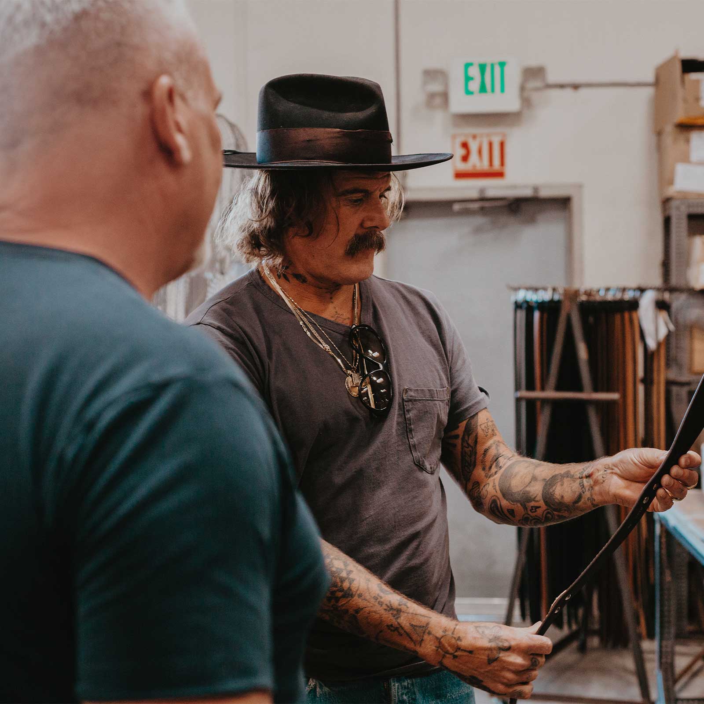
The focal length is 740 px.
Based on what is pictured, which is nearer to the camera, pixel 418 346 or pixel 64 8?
pixel 64 8

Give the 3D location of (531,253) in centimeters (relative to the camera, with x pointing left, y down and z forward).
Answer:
(-96, -53, 395)

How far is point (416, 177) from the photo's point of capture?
12.9 feet

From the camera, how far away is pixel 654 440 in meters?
3.26

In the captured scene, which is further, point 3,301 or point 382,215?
point 382,215

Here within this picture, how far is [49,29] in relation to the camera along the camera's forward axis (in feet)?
1.63

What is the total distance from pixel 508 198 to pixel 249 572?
143 inches

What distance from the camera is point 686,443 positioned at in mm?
1070

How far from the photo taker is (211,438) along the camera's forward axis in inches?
17.0

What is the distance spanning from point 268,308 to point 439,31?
3.09m

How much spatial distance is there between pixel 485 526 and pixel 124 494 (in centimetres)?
370

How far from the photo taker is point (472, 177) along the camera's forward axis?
3871 millimetres

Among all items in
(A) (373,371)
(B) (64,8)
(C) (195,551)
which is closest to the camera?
(C) (195,551)

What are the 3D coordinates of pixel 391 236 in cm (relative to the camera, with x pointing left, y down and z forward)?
(-21, -63, 399)

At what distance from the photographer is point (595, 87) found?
3.79 metres

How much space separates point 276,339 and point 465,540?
2.99 metres

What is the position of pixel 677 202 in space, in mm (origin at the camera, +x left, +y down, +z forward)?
(-1538, -705, 3473)

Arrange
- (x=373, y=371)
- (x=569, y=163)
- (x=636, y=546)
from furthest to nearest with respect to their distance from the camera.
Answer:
(x=569, y=163)
(x=636, y=546)
(x=373, y=371)

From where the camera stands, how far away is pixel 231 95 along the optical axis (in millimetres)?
3953

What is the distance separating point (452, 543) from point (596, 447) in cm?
136

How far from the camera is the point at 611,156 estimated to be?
3809mm

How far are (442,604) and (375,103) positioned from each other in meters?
0.92

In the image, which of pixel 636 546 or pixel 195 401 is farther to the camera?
pixel 636 546
